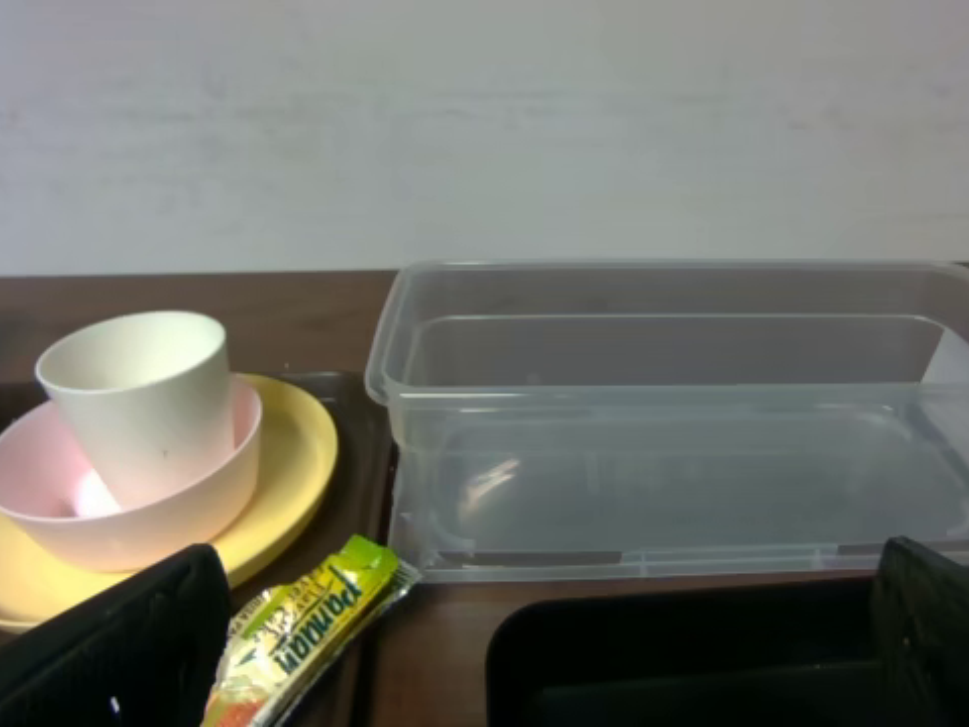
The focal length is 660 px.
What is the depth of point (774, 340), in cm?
38.3
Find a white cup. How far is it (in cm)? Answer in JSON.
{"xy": [172, 380], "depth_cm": 28.2}
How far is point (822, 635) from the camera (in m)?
0.26
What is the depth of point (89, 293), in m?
0.56
